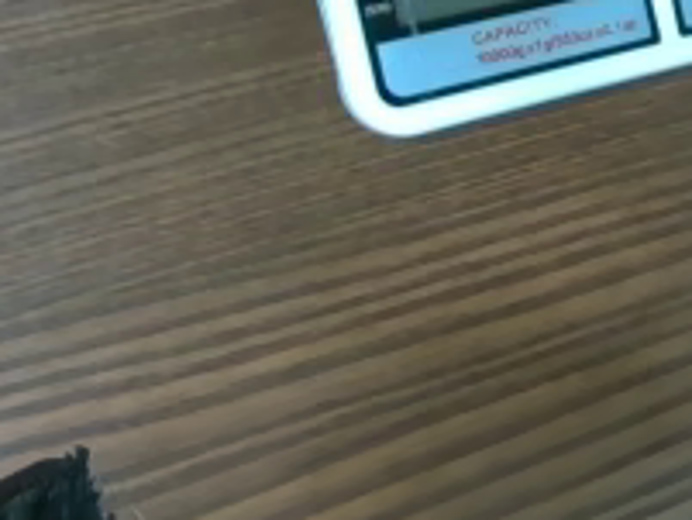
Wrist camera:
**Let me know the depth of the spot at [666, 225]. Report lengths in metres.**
about 0.267 metres

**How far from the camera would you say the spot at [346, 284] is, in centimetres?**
about 25.5 centimetres

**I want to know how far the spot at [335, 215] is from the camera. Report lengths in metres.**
about 0.254 metres

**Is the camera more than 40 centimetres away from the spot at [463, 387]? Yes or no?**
no

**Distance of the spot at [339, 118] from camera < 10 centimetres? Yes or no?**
no

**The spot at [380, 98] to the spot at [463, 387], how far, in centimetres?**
about 6.9 centimetres

